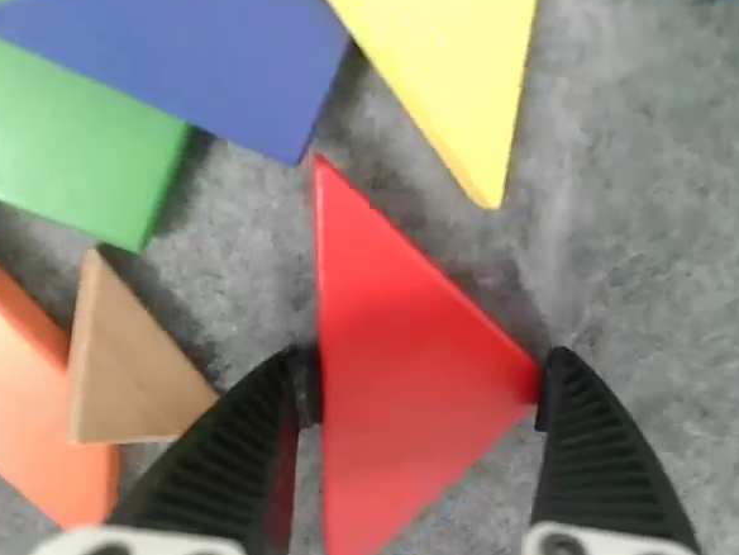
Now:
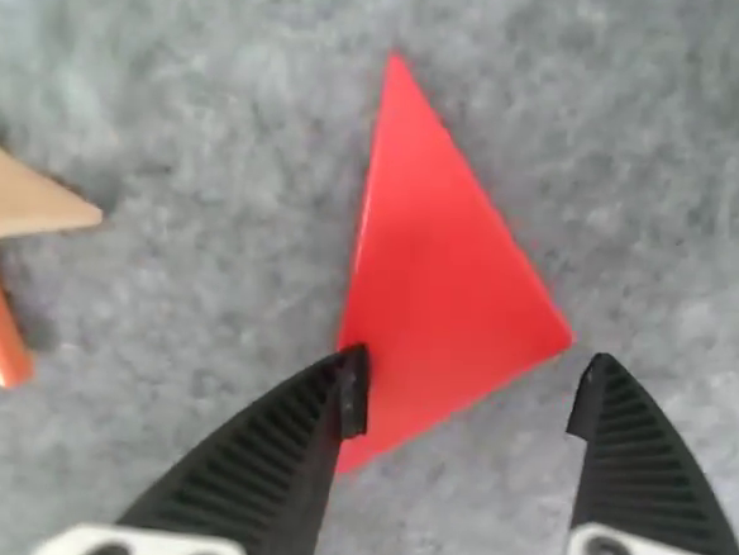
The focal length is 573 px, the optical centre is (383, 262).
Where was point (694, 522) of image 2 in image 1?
on the gripper
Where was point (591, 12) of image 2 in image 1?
[687, 418]
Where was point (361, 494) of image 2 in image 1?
out of view
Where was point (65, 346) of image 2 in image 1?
hidden
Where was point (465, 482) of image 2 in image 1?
out of view
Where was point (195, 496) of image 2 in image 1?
on the gripper
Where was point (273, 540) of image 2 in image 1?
on the gripper
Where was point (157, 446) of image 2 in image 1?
out of view
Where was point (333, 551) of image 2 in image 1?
out of view
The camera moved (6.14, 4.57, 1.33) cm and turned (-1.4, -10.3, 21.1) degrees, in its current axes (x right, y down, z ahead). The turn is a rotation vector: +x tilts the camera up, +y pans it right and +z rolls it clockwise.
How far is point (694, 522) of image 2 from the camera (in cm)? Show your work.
Match in image 1: it moves with the camera, so can't triangulate
Estimated depth ≈ 7.9 cm
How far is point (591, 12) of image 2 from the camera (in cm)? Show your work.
Match in image 1: (687, 418)
Lens distortion: small
With the camera's turn undone = (687, 418) rotated by (1.4, 10.3, -21.1) degrees = (871, 268)
Disparity in x = 871 − 591 = 280 px
Pixels from centre = 871 − 383 = 488 px
Depth = (focal length × move right − pixels from centre × move ahead) ÷ disparity = (573 × 6.14 − 488 × 1.33) ÷ 280 = (3518.22 − 649.04) ÷ 280 = 2869.18 ÷ 280 = 10.2 cm
